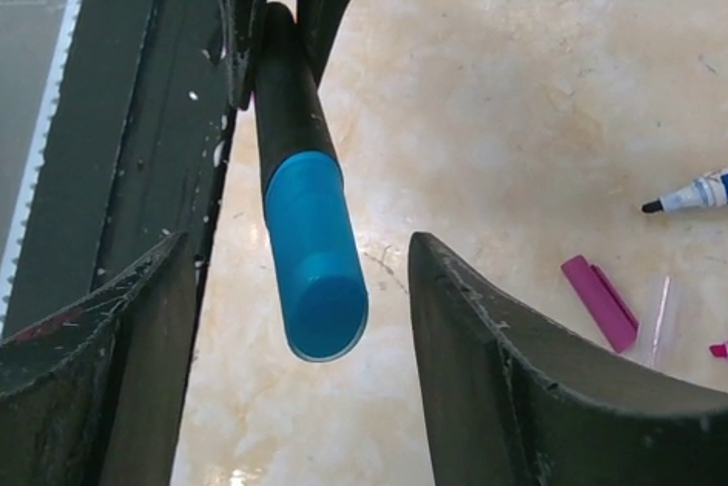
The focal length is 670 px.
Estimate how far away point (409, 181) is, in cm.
32.8
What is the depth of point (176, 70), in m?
0.39
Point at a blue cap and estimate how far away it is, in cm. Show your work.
Position in the image: (307, 221)
Opposite edges: (298, 152), (334, 357)
Span in pixels = √((334 - 298)² + (357 - 152)²) = 208 px
Real span ≈ 4.0 cm
Depth = focal length × real span / span in pixels = 670 × 4.0 / 208 = 12.9 cm
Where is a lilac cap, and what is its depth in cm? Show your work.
Position in the image: (585, 275)
Opposite edges: (574, 258), (631, 344)
Span in pixels = √((631 - 574)² + (344 - 258)²) = 103 px
Real span ≈ 4.0 cm
Depth = focal length × real span / span in pixels = 670 × 4.0 / 103 = 26.0 cm
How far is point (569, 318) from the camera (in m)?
0.29
